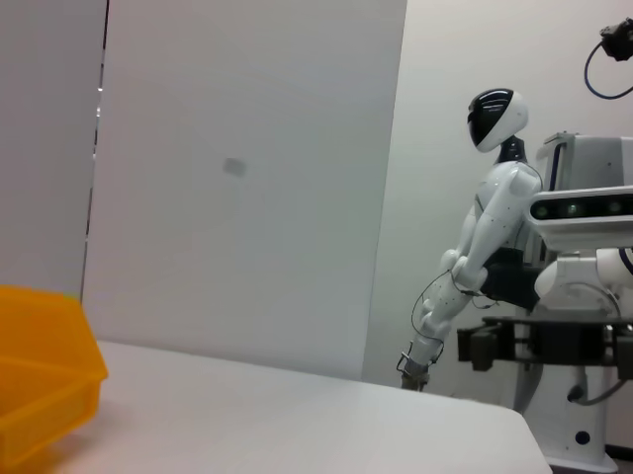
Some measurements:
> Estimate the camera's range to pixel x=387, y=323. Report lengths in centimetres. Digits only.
246.9
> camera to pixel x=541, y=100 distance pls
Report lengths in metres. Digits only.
2.315
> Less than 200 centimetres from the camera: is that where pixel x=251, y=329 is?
yes
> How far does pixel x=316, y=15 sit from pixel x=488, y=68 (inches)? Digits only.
67.5
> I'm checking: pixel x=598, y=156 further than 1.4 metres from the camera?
yes
